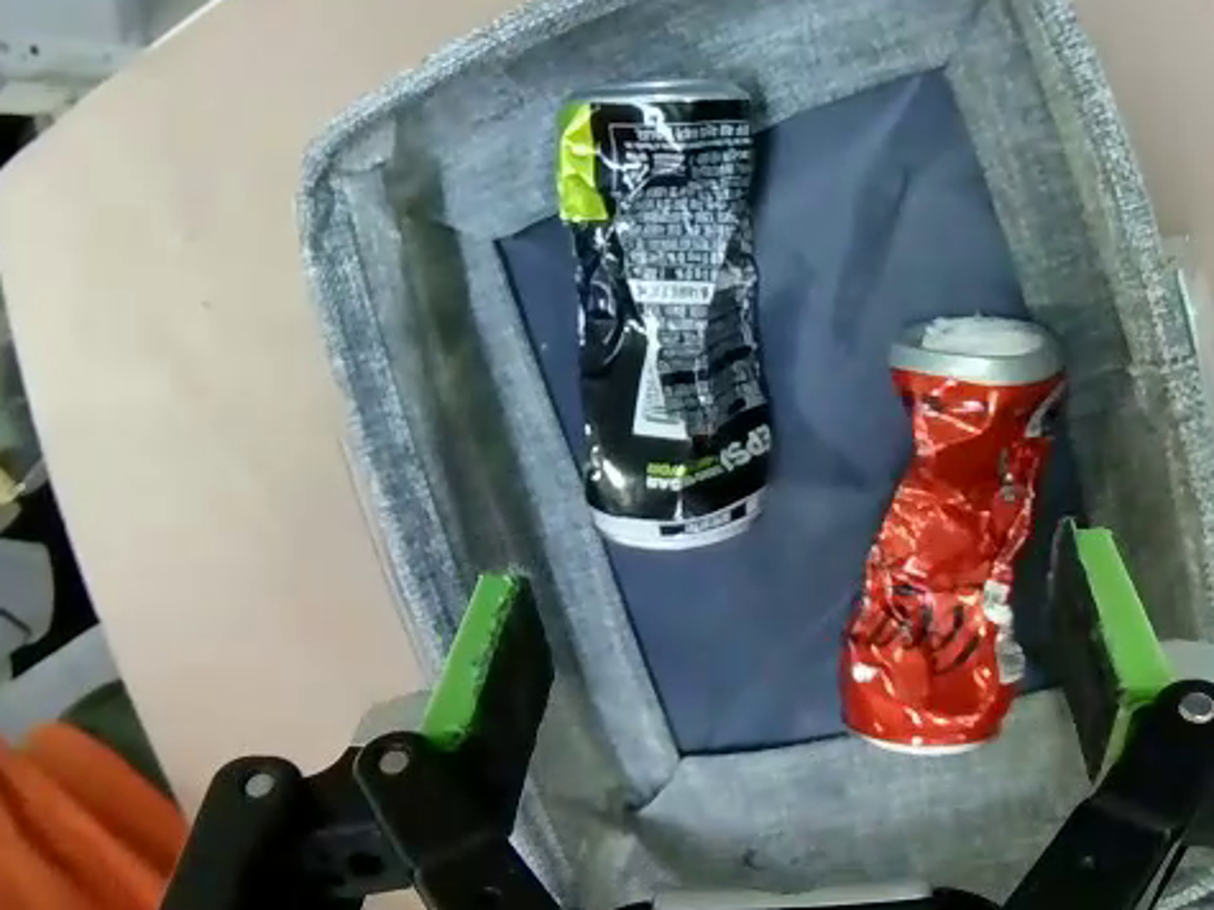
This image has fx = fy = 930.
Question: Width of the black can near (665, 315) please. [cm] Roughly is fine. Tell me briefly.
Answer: About 5 cm across.

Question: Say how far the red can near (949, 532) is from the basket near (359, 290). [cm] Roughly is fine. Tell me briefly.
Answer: 19 cm

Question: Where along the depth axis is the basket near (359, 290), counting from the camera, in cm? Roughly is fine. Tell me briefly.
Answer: 28 cm from the camera.

